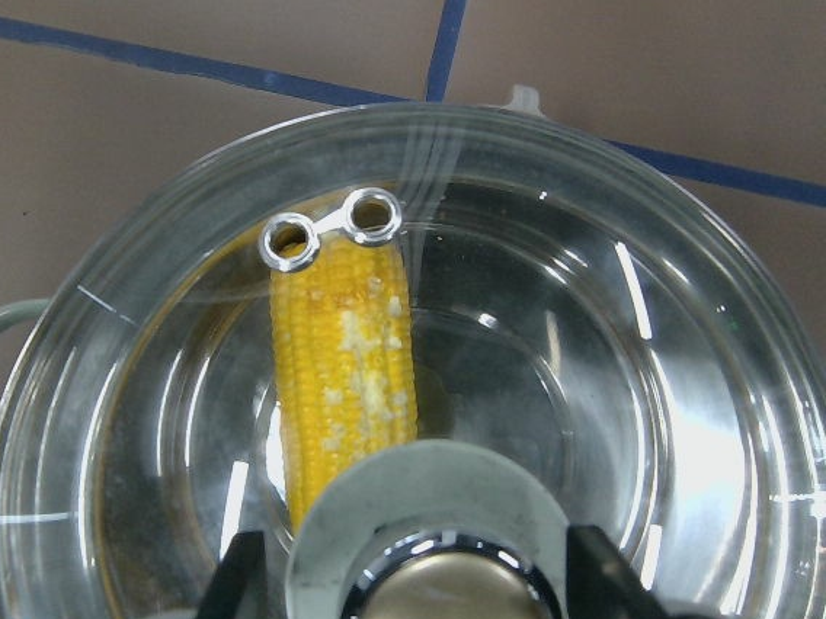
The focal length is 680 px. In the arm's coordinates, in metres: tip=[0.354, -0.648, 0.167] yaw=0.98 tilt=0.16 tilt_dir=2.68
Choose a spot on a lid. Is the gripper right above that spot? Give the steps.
Lid: at (594, 343)
Where the gripper would land: (413, 557)
Offset right in the image ≈ 0.076 m
Offset up in the image ≈ 0.048 m
Image right, in the arm's axes = (cos(yaw), sin(yaw)) = (cos(0.98), sin(0.98)) = (0.557, 0.830)
Image up, in the arm's axes = (-sin(yaw), cos(yaw)) = (-0.830, 0.557)
Move = offset right × image right + offset up × image up = 0.076 × (0.557, 0.830) + 0.048 × (-0.830, 0.557) = (0.002, 0.090) m
New position = tip + move = (0.354, -0.648) + (0.002, 0.090) = (0.356, -0.558) m
Length of the move = √(0.002² + 0.090²) = 0.090 m
Lined up (within 0.02 m)? 0.090 ≥ 0.02, so no
